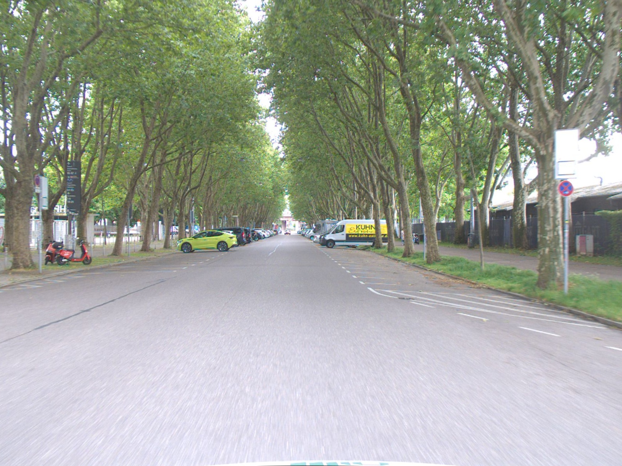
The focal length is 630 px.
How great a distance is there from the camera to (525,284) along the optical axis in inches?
781

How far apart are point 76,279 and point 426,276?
43.9 ft

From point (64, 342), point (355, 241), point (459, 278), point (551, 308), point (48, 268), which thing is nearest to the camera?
point (64, 342)

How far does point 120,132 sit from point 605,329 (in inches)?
2026

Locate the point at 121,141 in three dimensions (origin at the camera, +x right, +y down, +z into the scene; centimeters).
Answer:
(-1761, -817, 5832)

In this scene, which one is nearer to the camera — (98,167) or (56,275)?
(56,275)

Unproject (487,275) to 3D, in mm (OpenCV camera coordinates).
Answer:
(6696, 1542, 23893)

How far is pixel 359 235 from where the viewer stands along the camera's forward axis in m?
58.3

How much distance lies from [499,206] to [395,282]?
41.2 meters

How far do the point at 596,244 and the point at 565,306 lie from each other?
17.8m

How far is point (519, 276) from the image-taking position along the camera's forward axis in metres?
22.3

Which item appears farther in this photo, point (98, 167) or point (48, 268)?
point (98, 167)

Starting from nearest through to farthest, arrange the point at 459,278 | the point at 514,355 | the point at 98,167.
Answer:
the point at 514,355, the point at 459,278, the point at 98,167

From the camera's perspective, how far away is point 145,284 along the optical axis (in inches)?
743

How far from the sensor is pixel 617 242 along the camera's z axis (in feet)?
98.8

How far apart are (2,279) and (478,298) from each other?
16779 mm

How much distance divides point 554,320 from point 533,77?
7.68 m

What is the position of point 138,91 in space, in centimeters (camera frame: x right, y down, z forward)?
(-890, -698, 3237)

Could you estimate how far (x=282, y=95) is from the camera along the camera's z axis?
43.0 metres

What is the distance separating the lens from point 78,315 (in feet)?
39.8

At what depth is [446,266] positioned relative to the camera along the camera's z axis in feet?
101

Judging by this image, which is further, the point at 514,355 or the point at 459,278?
the point at 459,278

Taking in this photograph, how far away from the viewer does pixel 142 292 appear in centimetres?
1646
